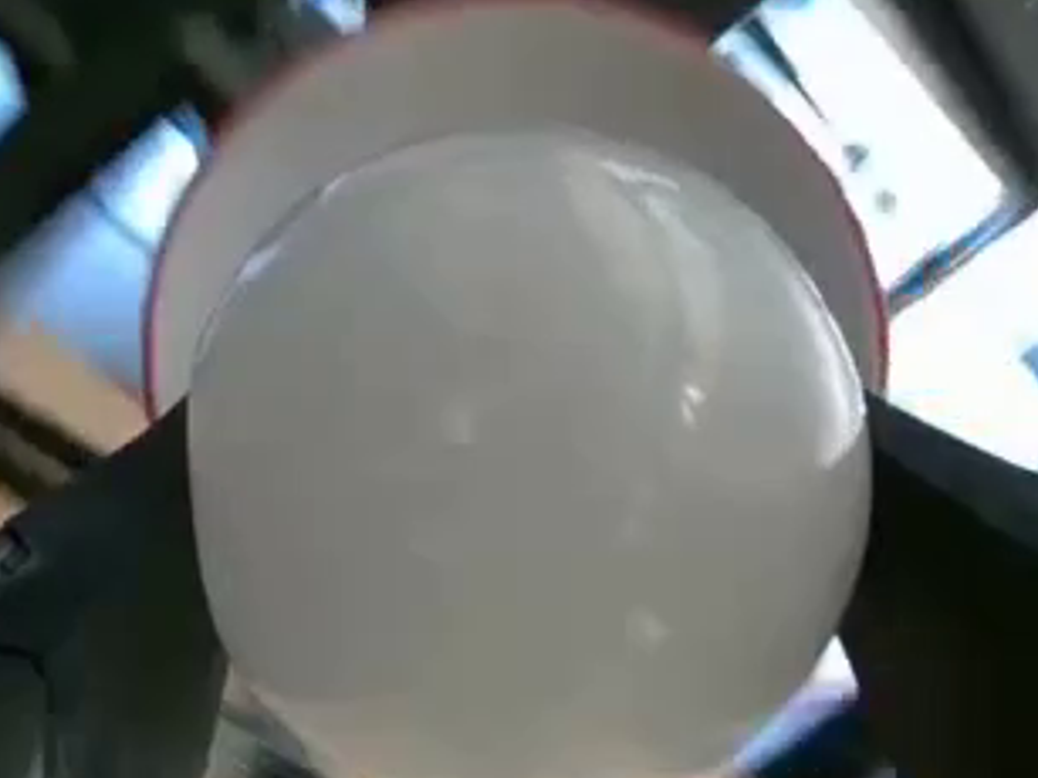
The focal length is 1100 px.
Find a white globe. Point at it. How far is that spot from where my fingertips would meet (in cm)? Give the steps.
Where the fingertips would meet: at (535, 429), depth ≈ 10.9 cm
White globe: at (532, 444), depth ≈ 8.0 cm
Ahead = object depth − fingertip depth = 8.0 − 10.9 = -2.9 cm
Right of the fingertips ≈ -0.3 cm
Down from the fingertips ≈ -0.4 cm
Distance = √(ahead² + right² + down²) = √((-2.9)² + (-0.3)² + (-0.4)²) = 2.9 cm
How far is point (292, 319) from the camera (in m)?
0.085
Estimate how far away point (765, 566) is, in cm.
8.1
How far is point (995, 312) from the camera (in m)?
4.478
